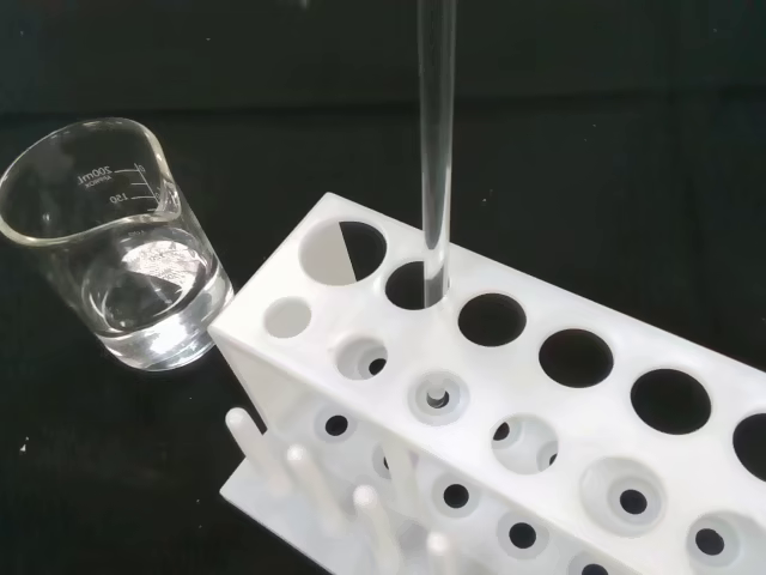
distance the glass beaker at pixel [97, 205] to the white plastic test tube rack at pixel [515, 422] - 8 inches.
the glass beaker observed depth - 13 inches.
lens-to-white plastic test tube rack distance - 12 inches.
